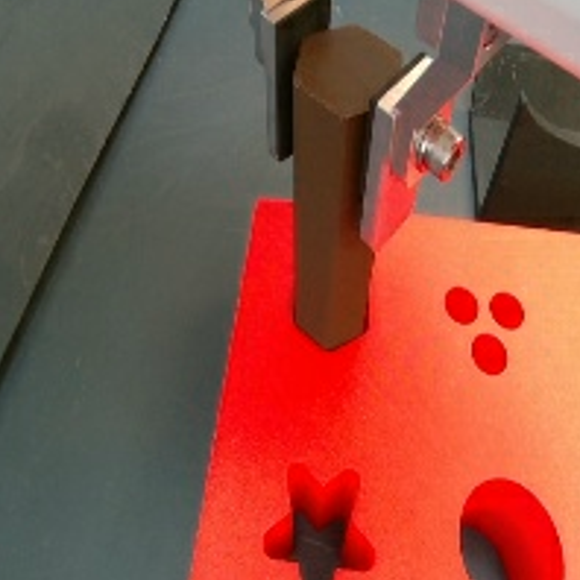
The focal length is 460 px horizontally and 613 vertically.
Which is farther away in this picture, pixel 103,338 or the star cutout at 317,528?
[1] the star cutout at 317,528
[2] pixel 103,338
2
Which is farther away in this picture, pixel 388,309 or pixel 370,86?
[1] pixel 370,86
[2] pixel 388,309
2
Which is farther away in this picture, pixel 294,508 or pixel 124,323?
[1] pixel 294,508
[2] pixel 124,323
2
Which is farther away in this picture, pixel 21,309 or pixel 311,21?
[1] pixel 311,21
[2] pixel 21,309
2
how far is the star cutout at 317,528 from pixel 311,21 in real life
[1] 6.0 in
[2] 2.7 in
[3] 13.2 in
1
